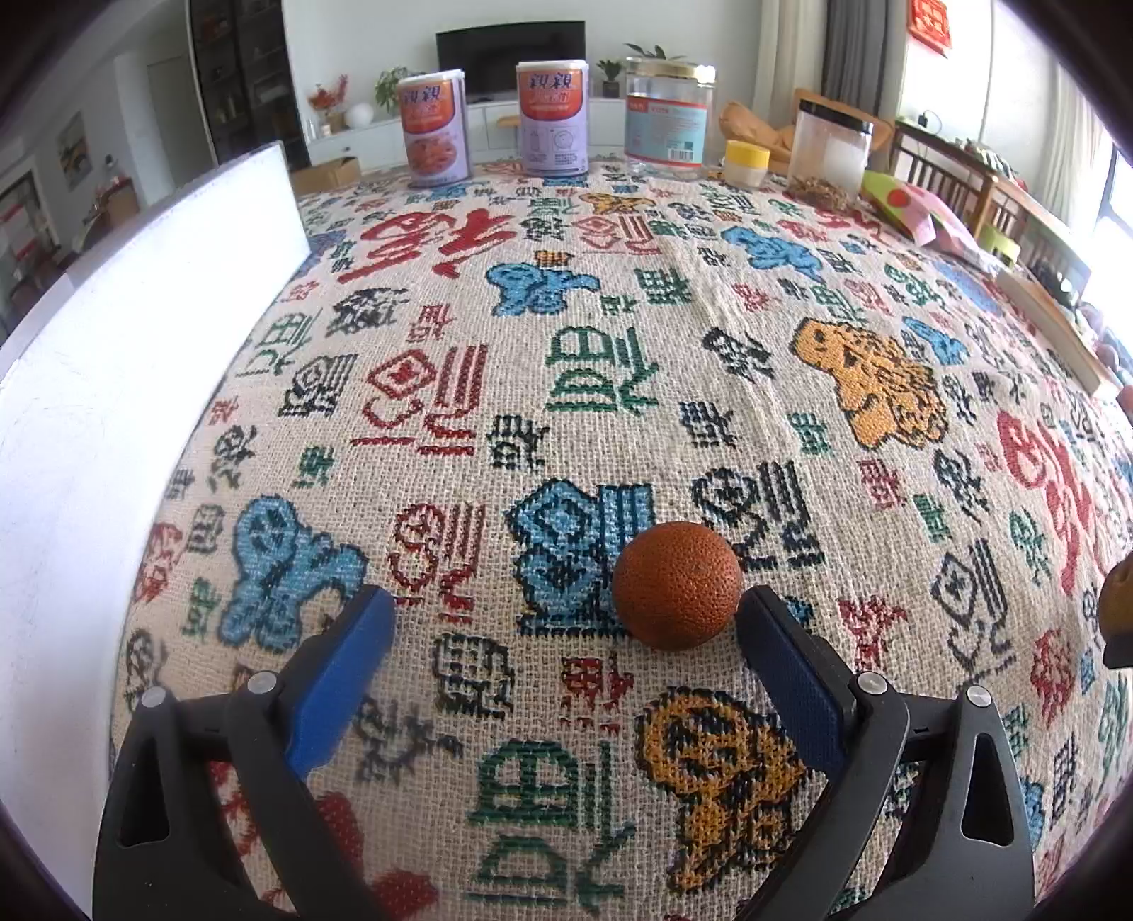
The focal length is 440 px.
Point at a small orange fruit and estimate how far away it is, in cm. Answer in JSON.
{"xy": [677, 585], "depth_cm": 8.9}
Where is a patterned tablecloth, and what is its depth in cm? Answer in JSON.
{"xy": [567, 355], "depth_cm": 17.3}
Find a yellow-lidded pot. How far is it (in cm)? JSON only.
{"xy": [748, 164], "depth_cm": 31.3}
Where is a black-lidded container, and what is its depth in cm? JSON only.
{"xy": [829, 153], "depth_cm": 28.5}
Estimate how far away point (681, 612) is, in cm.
8.8
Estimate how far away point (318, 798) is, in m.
0.076
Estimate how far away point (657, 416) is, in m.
0.152
